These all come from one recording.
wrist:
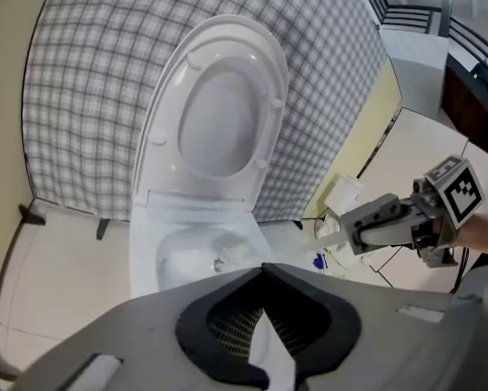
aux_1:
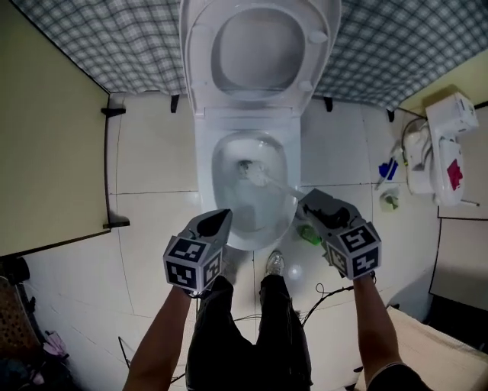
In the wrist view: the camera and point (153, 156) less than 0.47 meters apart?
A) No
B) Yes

B

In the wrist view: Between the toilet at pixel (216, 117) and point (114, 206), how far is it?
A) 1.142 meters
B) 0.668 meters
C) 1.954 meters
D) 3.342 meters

B

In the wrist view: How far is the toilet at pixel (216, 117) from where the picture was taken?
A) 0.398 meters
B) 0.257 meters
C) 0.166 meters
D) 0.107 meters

A

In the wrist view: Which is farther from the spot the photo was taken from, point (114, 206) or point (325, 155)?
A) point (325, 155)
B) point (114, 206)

A

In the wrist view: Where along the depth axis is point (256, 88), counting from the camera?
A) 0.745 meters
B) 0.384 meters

B

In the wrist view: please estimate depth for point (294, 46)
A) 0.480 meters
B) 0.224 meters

A

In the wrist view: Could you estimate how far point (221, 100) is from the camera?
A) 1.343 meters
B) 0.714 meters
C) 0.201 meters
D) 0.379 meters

D

